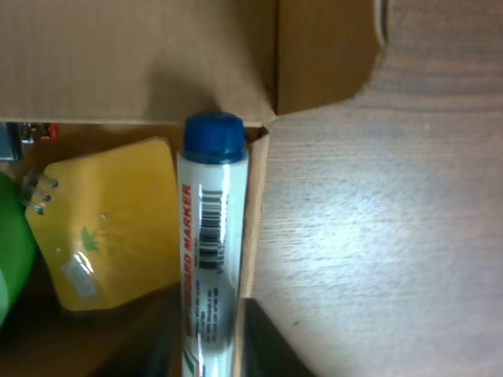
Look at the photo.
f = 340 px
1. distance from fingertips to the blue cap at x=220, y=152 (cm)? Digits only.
5
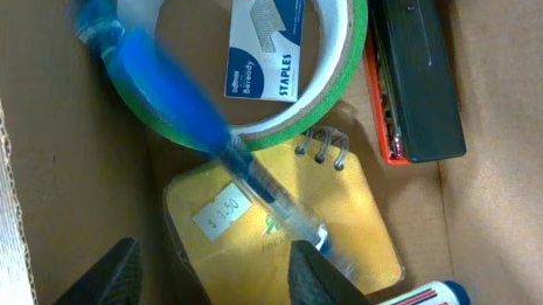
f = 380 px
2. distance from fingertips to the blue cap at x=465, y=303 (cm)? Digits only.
13
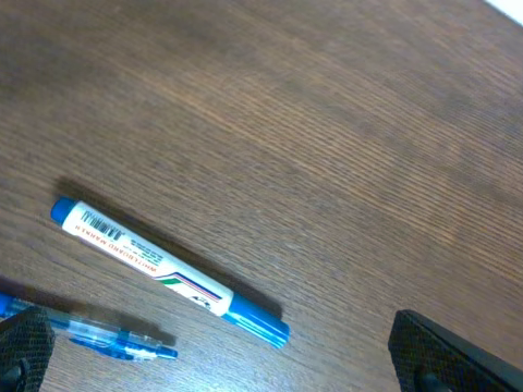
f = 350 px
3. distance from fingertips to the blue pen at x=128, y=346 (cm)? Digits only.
11
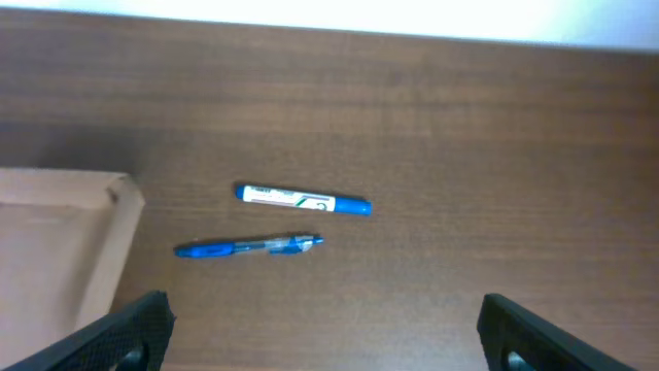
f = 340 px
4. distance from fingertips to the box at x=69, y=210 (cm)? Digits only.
27
